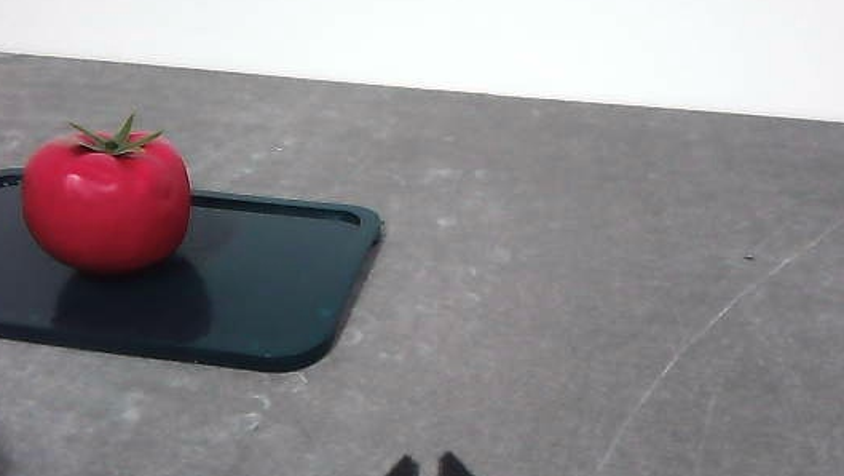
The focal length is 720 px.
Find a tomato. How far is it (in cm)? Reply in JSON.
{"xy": [104, 200], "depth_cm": 34.1}
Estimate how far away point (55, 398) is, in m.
0.305
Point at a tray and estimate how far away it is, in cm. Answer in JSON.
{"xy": [257, 288], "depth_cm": 37.8}
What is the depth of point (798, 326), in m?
0.374
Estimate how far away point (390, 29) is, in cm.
67.4
